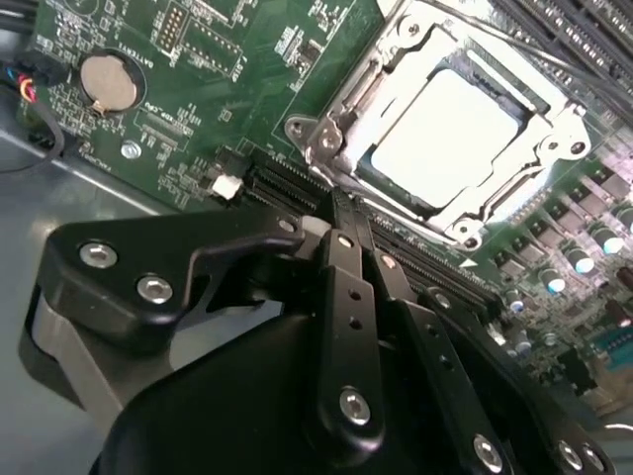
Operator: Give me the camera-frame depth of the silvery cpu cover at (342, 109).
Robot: Approximately 0.141 m.
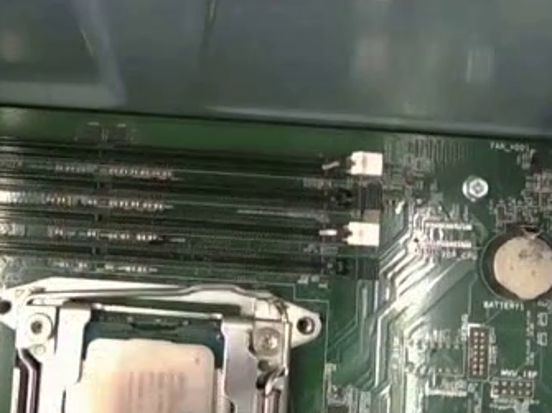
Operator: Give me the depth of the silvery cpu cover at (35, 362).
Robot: Approximately 0.190 m.
